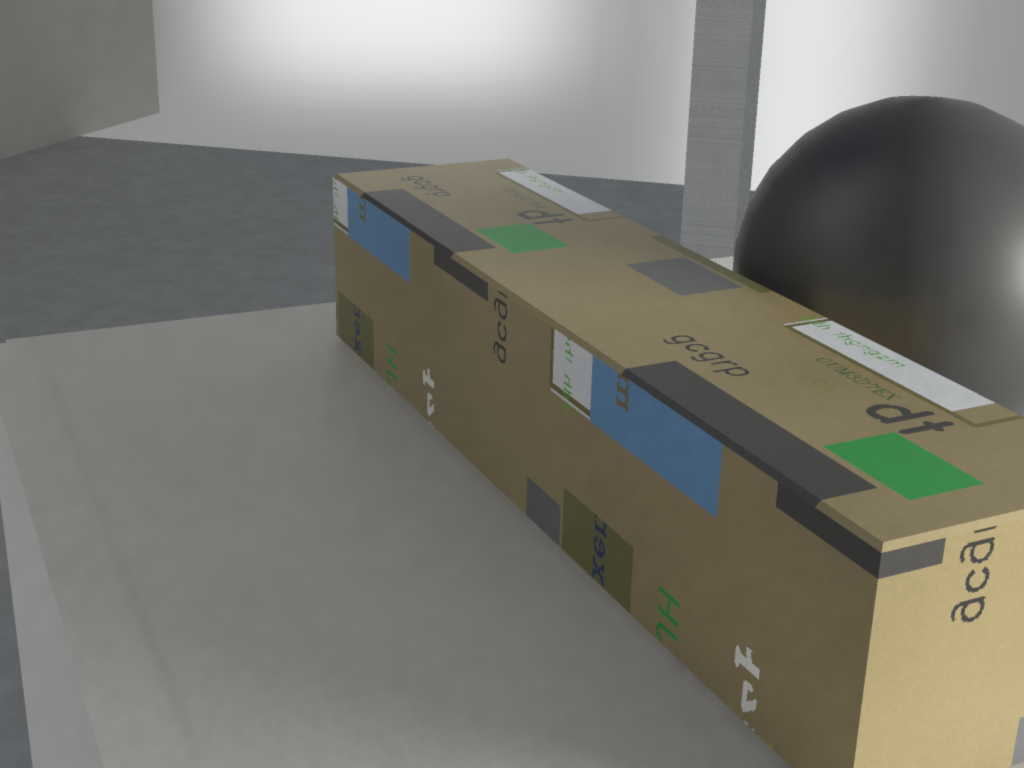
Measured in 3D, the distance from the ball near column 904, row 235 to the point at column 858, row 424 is 2.3 inches.
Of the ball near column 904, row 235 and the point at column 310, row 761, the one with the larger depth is the ball near column 904, row 235.
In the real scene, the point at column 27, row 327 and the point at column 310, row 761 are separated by 139.8 inches, point to point.
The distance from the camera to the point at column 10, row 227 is 170.9 inches.
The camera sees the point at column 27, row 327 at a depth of 139.5 inches.
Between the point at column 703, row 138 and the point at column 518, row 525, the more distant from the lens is the point at column 703, row 138.
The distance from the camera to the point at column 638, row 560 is 8.6 inches.
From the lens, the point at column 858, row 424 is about 7.7 inches away.
